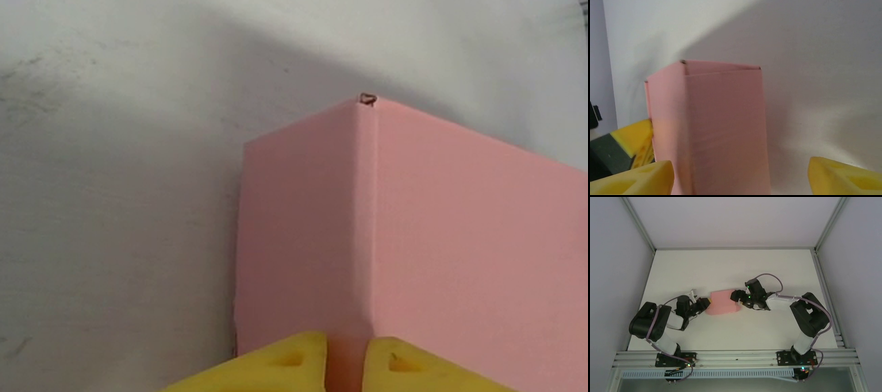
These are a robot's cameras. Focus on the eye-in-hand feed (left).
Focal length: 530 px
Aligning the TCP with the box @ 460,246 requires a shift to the right.
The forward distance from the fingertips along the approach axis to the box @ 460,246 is 1.3 in.
